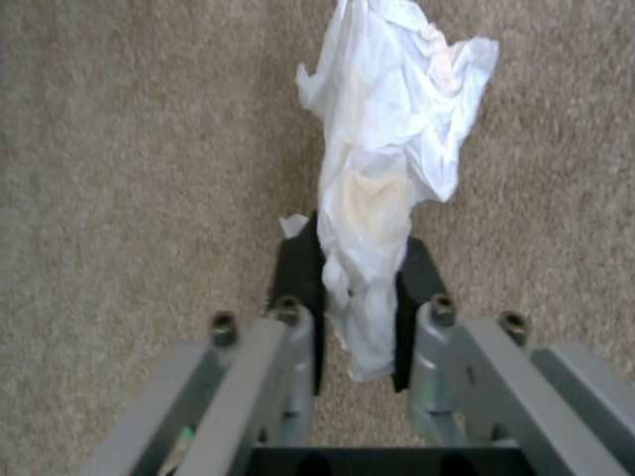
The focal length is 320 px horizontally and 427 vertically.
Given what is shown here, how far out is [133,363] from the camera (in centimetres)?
16.0

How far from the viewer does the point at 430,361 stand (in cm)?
8.4

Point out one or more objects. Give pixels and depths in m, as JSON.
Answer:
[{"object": "crumpled white tissue wad", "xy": [390, 145], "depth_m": 0.101}]

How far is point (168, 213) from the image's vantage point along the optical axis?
0.156 meters

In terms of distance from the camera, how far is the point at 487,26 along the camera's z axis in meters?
0.140

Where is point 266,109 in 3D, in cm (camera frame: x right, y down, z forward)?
(-2.4, -4.5, 15.1)

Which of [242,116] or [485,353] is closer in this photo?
[485,353]

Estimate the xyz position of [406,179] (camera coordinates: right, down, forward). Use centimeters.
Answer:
(2.8, -1.4, 10.2)

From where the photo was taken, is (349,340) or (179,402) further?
(349,340)

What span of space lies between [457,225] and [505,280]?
28 mm

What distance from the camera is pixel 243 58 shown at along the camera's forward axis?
0.151 meters

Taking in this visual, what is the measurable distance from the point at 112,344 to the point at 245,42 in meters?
0.130

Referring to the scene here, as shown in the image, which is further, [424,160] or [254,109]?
[254,109]

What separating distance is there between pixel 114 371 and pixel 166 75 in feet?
0.374

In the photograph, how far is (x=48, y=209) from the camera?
0.540ft

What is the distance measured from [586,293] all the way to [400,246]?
0.327 ft

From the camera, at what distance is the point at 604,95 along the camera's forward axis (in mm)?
134

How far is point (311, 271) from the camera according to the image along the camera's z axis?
0.096 m
